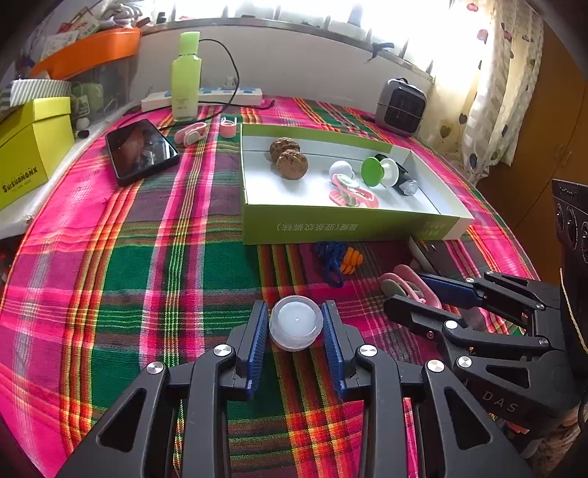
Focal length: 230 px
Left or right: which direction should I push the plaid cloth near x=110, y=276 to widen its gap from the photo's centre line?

left

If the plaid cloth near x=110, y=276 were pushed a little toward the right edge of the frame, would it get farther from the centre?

no

